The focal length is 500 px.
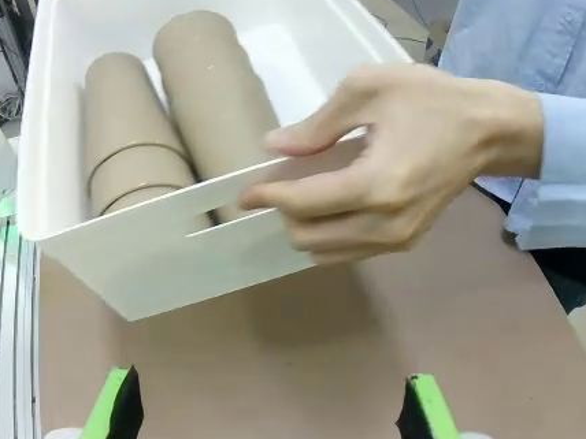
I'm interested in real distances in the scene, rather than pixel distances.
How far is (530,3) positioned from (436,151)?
1.226ft

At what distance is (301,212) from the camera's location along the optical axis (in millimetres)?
250

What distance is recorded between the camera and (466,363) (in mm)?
488

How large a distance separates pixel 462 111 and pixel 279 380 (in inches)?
13.39

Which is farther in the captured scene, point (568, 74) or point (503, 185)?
point (503, 185)

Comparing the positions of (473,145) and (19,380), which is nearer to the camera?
(473,145)

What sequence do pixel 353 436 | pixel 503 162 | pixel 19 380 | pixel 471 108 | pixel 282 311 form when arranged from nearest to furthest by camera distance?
pixel 471 108 → pixel 503 162 → pixel 353 436 → pixel 282 311 → pixel 19 380

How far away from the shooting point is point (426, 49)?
8.399ft

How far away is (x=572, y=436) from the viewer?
425 mm

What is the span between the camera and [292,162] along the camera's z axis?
0.278 m

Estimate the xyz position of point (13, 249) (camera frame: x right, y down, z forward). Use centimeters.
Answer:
(-48.9, 5.2, 76.3)

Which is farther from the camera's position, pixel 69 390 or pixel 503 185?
pixel 503 185

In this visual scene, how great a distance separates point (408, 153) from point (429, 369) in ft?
1.071

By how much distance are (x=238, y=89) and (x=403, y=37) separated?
8.573ft

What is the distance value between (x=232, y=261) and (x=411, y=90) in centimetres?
16.9

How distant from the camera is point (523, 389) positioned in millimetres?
466

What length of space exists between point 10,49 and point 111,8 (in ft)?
6.850

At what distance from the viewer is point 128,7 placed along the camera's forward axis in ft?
1.611

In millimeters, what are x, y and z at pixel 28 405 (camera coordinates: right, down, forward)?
(-367, 264, 585)

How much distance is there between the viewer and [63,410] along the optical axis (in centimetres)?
45.0

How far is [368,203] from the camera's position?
235 millimetres

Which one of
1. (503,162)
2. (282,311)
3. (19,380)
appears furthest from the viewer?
(19,380)

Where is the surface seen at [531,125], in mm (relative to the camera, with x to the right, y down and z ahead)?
(136, -53, 252)
